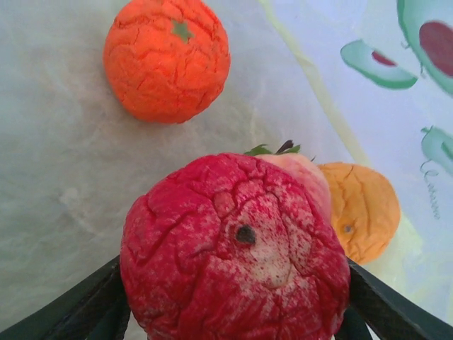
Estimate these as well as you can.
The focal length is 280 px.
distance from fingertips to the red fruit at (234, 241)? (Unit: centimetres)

2.8 cm

